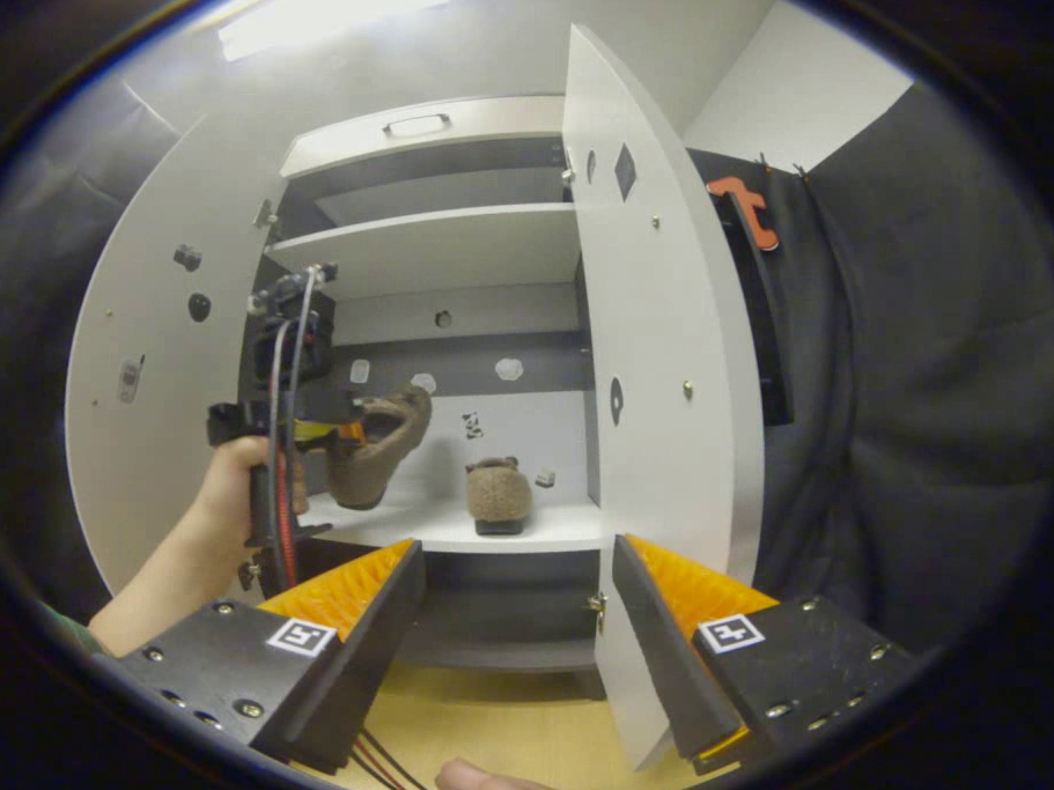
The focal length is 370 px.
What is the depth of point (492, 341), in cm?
69.3
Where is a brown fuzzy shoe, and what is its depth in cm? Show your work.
Location: (498, 489)
Edge pixels: (466, 495), (531, 495)
Size in pixels = 531 - 466 = 65 px
True size ≈ 7.3 cm
Distance from the camera = focal length × true size / size in pixels = 370 × 7.3 / 65 = 41.6 cm
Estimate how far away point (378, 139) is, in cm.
45.3
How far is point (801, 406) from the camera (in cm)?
70.3
